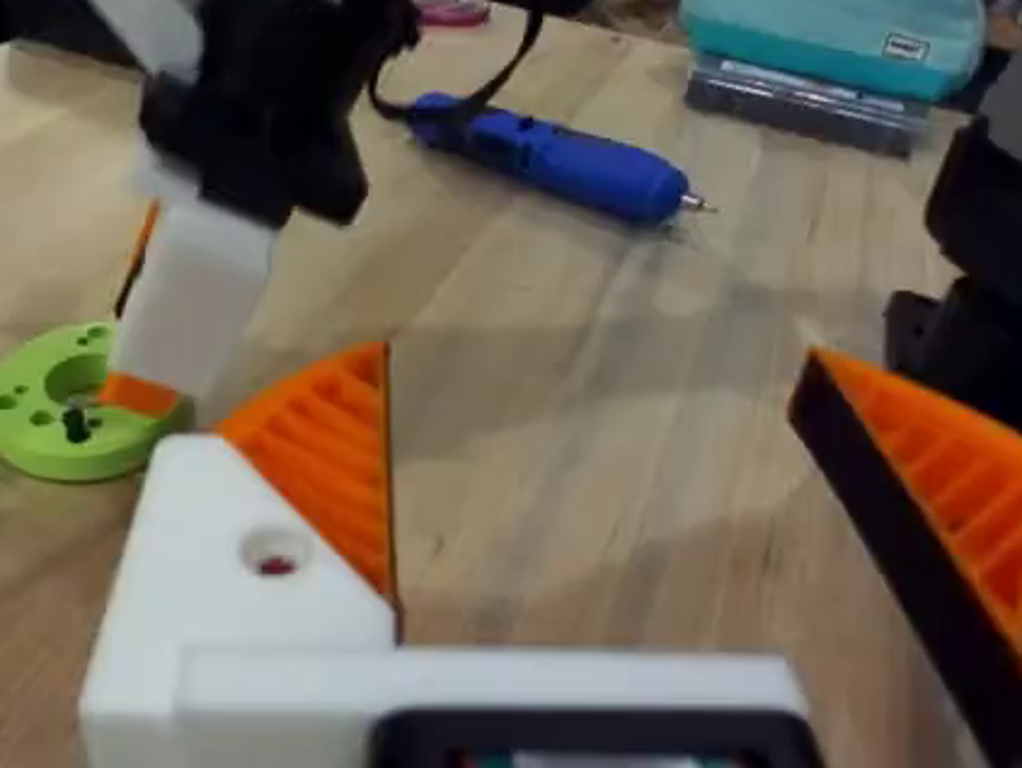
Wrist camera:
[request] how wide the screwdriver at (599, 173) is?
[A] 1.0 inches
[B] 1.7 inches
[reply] [B]
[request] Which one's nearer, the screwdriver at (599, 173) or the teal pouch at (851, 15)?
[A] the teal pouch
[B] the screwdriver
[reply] [B]
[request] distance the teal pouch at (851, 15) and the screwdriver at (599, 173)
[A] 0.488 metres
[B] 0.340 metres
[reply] [B]
